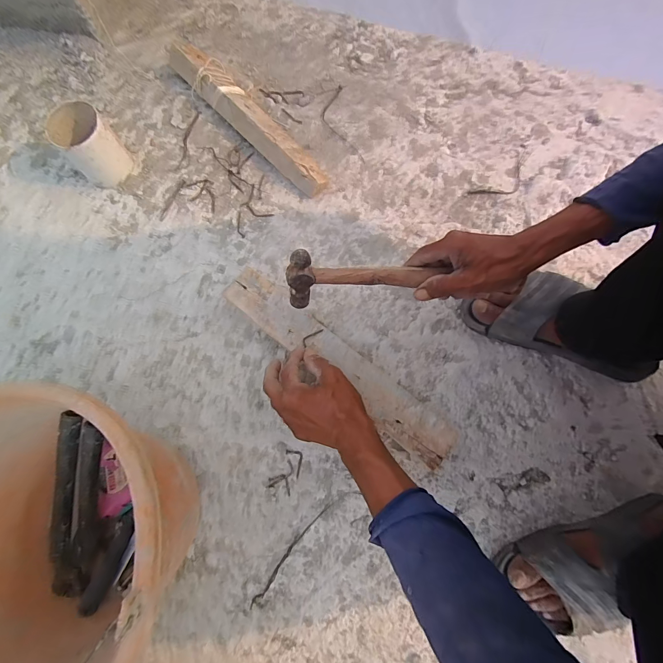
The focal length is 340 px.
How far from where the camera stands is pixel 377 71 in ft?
1.999

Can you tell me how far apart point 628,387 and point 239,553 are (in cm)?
58.0

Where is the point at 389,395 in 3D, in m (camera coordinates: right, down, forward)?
(0.074, 0.081, 0.429)

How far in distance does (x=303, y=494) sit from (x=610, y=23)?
1557 mm

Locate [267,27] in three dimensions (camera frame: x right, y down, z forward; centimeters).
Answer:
(-11.9, -57.0, 63.0)

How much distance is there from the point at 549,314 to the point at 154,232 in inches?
22.75

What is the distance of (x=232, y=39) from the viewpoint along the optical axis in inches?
24.66

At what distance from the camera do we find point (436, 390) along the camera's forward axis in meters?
0.466

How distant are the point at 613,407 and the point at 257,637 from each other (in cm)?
55.1

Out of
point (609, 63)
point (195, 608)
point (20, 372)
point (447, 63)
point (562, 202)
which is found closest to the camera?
point (195, 608)

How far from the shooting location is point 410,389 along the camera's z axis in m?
0.467

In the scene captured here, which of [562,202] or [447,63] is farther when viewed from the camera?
[447,63]

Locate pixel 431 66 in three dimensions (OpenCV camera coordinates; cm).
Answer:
(18.3, -48.3, 61.3)

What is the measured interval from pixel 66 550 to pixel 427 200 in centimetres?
65.2

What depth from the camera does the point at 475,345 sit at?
0.477 meters

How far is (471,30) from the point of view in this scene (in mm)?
1007

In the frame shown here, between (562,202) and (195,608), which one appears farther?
(562,202)

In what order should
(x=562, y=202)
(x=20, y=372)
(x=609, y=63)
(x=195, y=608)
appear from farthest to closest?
(x=609, y=63), (x=562, y=202), (x=20, y=372), (x=195, y=608)

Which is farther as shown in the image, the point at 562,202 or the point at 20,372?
the point at 562,202

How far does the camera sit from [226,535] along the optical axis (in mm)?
425

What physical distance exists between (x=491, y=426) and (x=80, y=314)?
1.976ft

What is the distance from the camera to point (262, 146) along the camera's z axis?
54.4 centimetres

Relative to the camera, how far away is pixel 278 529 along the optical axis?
1.399 ft
